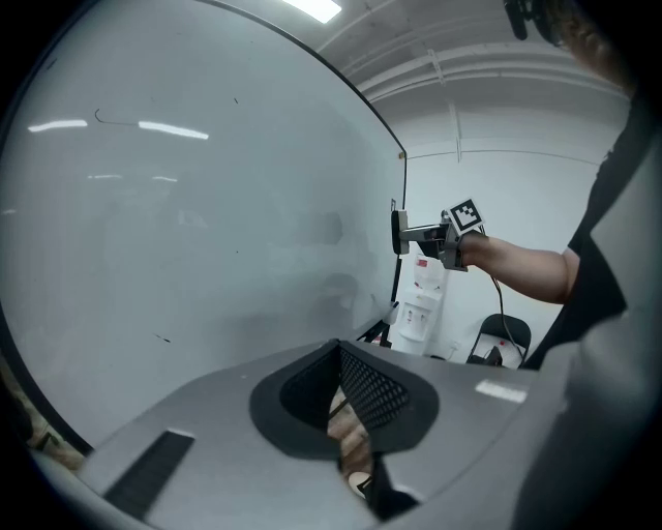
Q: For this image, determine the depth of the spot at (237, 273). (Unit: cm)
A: Close to 23.3 cm.
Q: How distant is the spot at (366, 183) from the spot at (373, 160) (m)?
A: About 0.105 m.
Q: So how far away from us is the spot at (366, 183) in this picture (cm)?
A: I'd say 46.6 cm.
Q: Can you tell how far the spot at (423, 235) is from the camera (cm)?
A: Around 31.8 cm.
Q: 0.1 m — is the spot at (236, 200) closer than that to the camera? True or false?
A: False.
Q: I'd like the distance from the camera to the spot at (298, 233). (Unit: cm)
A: I'd estimate 31.0 cm.
